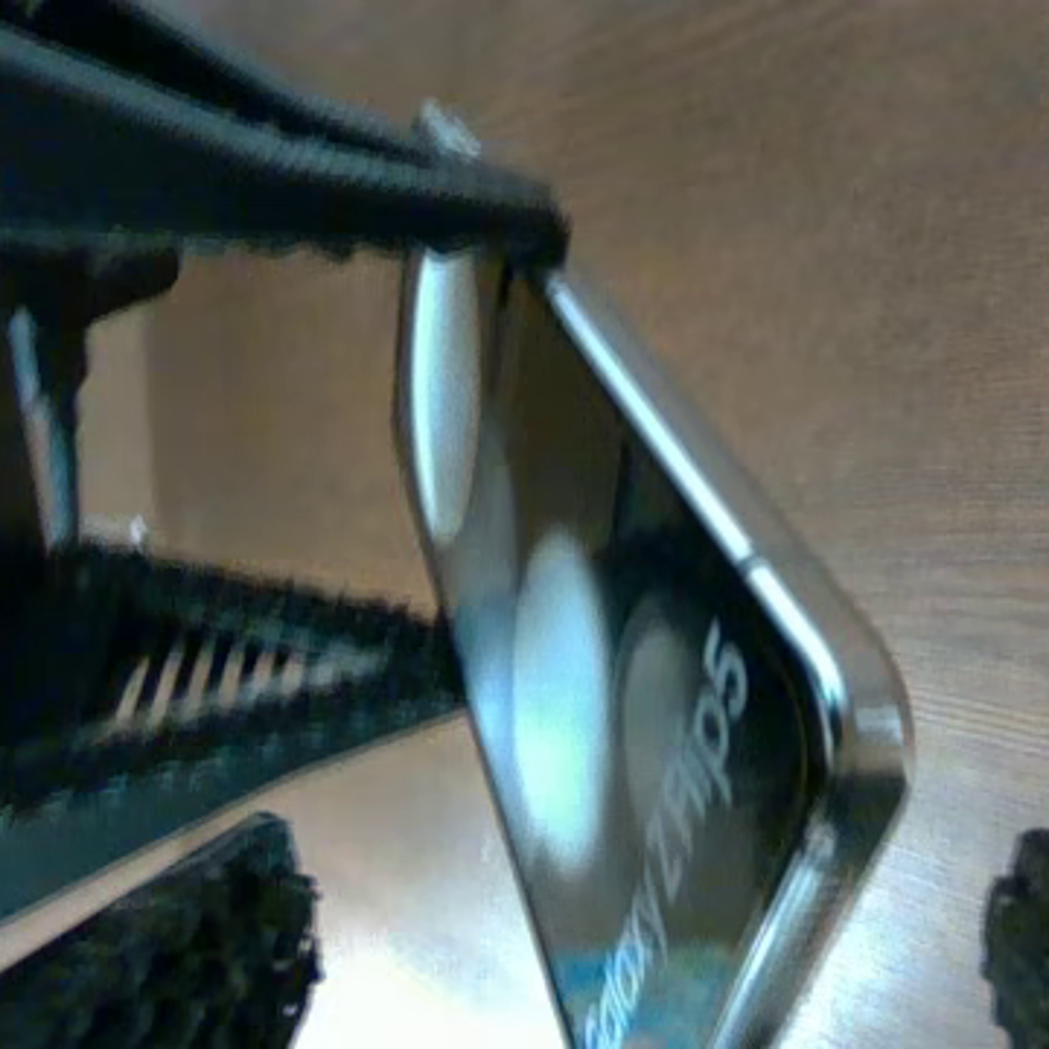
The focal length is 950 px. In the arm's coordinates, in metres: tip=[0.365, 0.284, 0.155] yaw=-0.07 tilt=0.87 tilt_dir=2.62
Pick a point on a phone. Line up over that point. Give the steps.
Phone: pixel (677, 668)
Where the gripper would land: (656, 869)
Offset right in the picture ≈ 0.013 m
Offset up in the picture ≈ 0.025 m
Picture right, in the arm's axes = (cos(yaw), sin(yaw)) = (cos(-0.07), sin(-0.07)) = (0.998, -0.070)
Picture up, in the arm's axes = (-sin(yaw), cos(yaw)) = (0.070, 0.998)
Move = offset right · picture right + offset up · picture up = 0.013 · (0.998, -0.070) + 0.025 · (0.070, 0.998) = (0.015, 0.024) m
Target = tip + move = (0.365, 0.284) + (0.015, 0.024) = (0.380, 0.308) m
Length of the move = √(0.015² + 0.024²) = 0.028 m
Already lined up (within 0.02 m)? 0.028 ≥ 0.02, so no
